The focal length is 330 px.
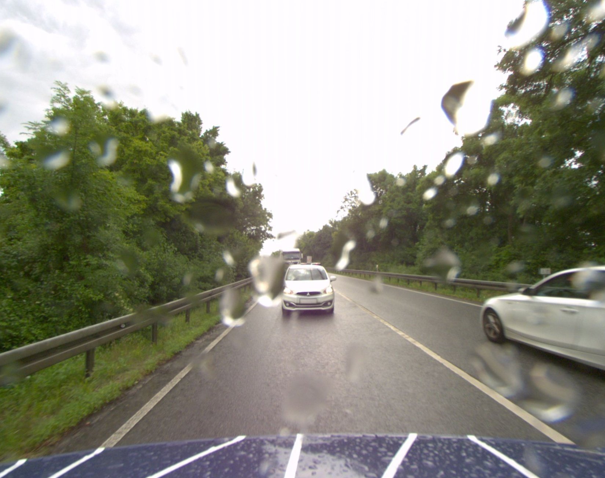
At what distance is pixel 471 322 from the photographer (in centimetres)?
864

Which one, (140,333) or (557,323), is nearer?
(557,323)

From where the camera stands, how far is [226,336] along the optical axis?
762 cm

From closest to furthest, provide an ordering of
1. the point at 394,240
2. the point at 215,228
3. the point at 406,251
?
the point at 215,228 < the point at 406,251 < the point at 394,240

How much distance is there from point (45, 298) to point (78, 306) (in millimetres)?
696

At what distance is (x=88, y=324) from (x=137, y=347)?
117 centimetres

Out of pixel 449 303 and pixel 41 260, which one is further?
pixel 449 303

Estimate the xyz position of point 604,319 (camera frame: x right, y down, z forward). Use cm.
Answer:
(368, 99, 402)

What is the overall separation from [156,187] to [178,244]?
498 centimetres

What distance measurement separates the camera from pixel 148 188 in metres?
12.3

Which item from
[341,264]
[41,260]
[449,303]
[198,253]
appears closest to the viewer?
[41,260]

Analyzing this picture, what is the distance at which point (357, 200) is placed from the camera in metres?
42.5

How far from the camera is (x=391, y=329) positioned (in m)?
8.04

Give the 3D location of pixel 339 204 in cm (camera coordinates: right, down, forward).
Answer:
(479, -434, 4390)

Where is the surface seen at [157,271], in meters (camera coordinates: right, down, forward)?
(-4.50, 1.01, 10.27)

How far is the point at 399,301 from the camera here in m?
13.5

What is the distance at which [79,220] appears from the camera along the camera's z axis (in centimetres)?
676

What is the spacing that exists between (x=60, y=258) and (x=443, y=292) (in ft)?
54.3

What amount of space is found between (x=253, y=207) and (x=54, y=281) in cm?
2951

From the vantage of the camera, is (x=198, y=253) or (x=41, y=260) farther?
(x=198, y=253)

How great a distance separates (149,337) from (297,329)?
3.42 metres

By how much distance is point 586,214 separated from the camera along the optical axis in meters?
14.1

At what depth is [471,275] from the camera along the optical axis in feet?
57.6
